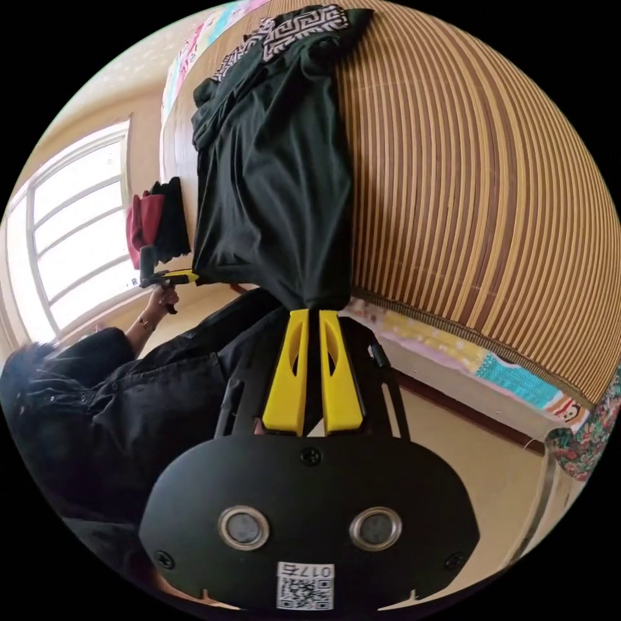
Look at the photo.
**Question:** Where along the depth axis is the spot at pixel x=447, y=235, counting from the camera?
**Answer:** Approximately 4.6 in.

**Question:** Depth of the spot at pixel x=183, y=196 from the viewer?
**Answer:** 19.9 in from the camera.

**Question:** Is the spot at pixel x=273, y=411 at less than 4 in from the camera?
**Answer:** Yes

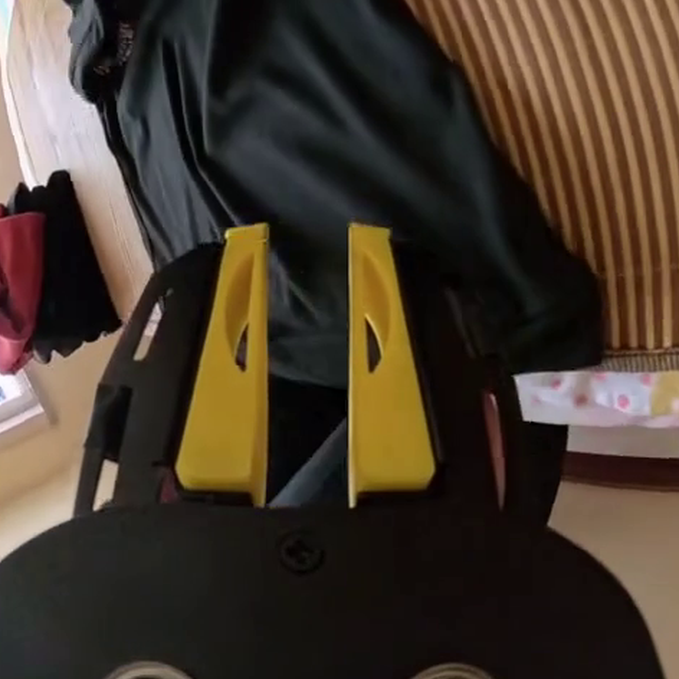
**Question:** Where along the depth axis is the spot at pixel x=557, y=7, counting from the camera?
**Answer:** Approximately 4.2 in.

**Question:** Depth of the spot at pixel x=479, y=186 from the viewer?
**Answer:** 6.7 in from the camera.

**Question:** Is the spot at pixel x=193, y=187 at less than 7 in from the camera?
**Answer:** No

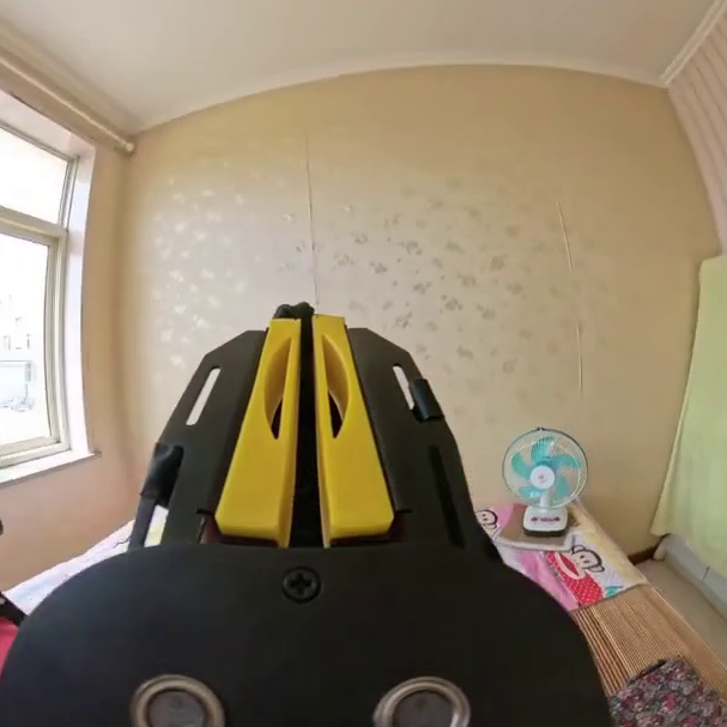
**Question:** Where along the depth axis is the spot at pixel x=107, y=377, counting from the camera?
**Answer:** Approximately 60.3 in.

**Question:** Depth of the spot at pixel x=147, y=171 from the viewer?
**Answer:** 62.0 in from the camera.

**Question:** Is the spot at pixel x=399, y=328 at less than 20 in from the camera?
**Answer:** No

